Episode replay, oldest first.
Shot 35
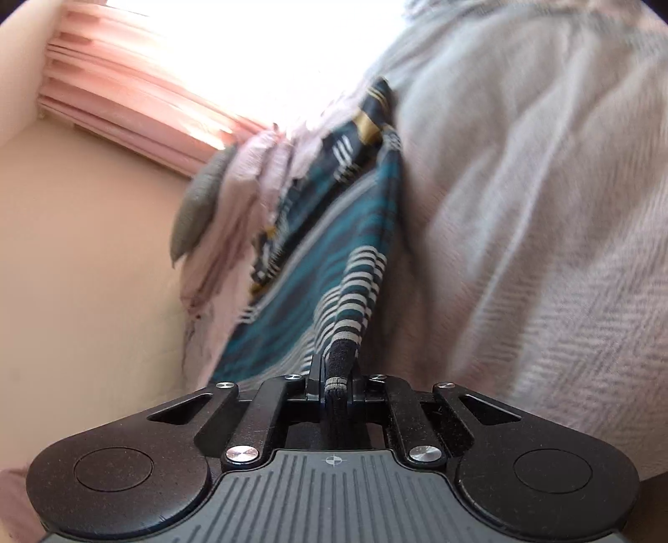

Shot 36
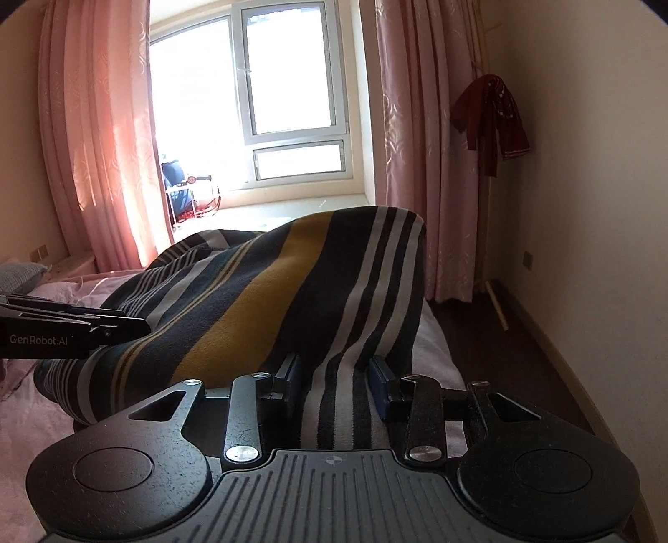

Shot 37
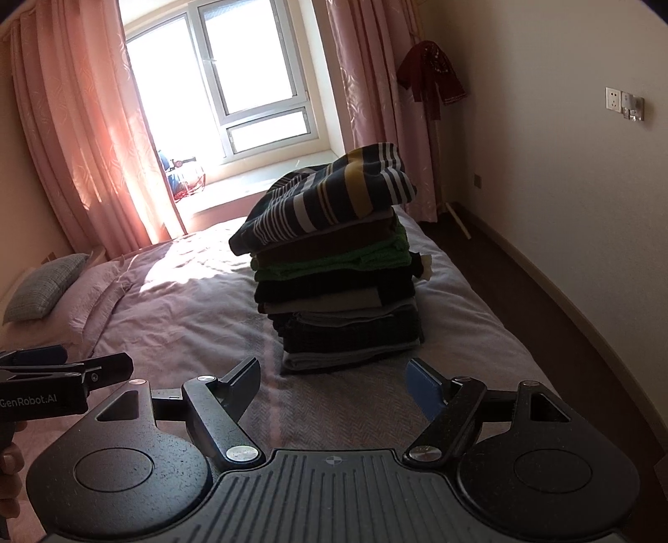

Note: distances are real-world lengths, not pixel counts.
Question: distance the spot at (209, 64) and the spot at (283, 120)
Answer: approximately 2.5 feet

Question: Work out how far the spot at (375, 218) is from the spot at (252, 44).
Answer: approximately 7.3 feet

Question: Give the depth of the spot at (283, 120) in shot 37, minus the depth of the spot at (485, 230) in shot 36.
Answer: 2.7 feet

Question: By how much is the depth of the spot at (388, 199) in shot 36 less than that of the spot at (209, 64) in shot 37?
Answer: 1.1 feet

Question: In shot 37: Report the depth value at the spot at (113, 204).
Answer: approximately 5.0 feet

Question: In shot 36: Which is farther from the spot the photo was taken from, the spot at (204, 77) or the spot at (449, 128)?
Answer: the spot at (204, 77)

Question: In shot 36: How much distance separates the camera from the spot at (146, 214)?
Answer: approximately 4.7 feet

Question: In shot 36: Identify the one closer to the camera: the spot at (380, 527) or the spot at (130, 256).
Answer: the spot at (380, 527)

